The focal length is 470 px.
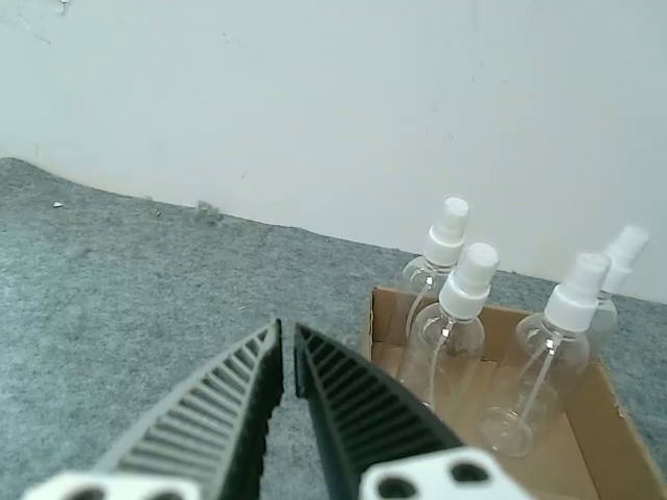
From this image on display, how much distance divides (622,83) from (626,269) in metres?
0.208

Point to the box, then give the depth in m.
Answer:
(385, 310), 0.368 m

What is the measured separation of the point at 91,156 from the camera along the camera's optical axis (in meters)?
0.525

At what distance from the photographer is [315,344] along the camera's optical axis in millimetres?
122

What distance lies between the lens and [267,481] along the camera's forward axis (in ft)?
0.907

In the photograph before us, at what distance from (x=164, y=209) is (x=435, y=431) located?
49.1 centimetres

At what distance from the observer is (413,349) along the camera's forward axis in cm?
28.2

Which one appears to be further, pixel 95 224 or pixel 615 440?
pixel 95 224

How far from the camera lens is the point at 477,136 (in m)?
0.447

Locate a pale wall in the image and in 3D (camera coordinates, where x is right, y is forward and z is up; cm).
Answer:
[334,103], at (0.0, 45.1, 14.0)

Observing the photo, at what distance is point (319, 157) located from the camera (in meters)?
0.481

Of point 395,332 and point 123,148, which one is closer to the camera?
point 395,332

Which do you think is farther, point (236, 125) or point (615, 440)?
point (236, 125)

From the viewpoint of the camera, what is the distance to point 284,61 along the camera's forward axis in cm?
43.8

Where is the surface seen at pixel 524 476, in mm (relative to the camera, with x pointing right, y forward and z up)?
(122, 302, -144)

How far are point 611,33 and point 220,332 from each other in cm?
39.8

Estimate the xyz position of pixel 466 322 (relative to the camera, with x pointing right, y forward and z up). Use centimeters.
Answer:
(7.3, 26.0, -4.0)

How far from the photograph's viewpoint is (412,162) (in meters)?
0.469

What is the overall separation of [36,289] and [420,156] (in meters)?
0.362
